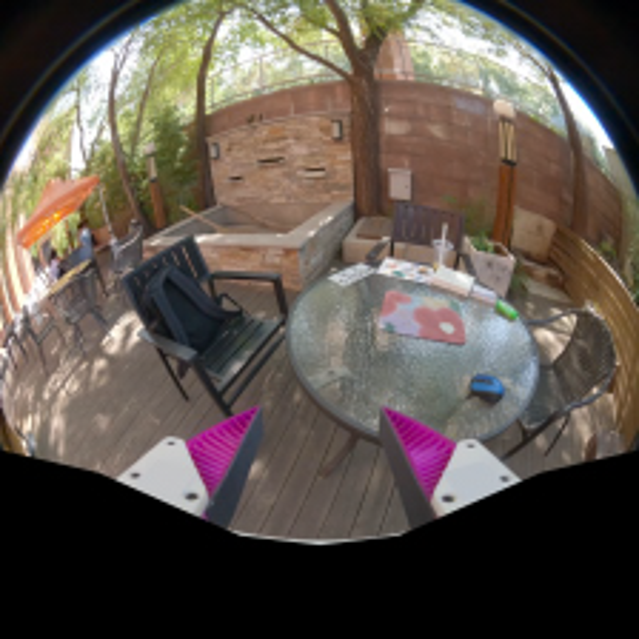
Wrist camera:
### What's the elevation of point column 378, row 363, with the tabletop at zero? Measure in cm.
0.0 centimeters.

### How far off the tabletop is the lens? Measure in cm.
44.3 centimeters.

